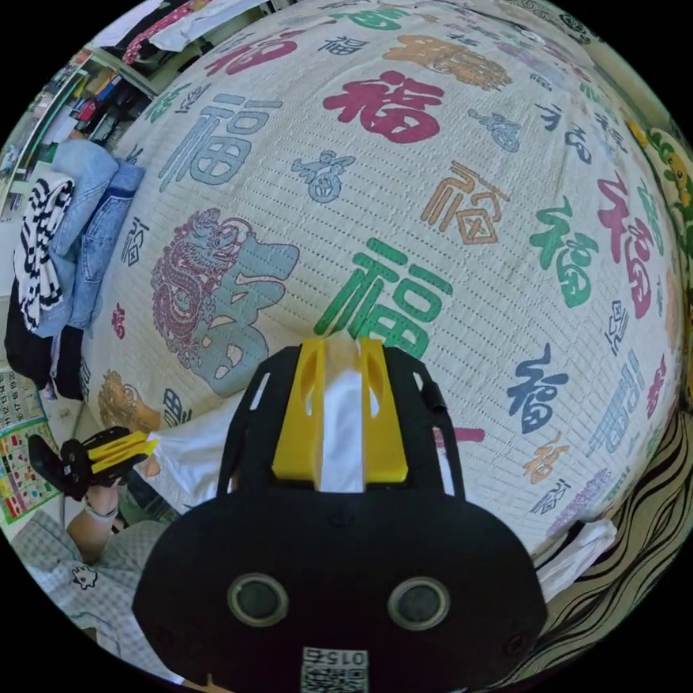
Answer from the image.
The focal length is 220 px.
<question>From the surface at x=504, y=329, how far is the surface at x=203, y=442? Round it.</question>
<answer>~32 centimetres</answer>
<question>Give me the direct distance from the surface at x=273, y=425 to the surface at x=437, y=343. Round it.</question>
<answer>~14 centimetres</answer>
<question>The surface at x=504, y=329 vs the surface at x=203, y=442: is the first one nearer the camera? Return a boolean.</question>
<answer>True</answer>
